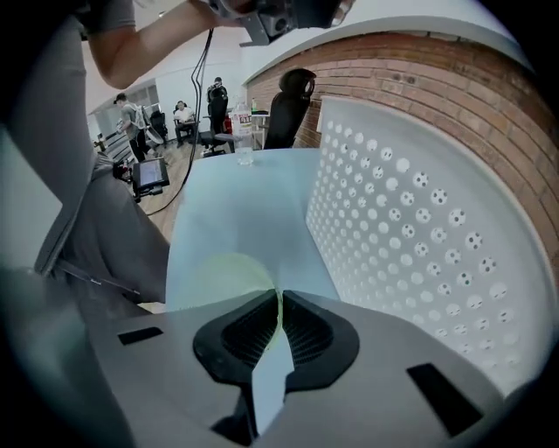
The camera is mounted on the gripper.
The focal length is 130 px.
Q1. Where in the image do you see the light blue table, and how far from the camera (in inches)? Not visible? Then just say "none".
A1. column 236, row 201, 12.3in

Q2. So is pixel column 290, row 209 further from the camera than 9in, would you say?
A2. Yes.

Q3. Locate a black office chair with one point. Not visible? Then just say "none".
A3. column 287, row 101

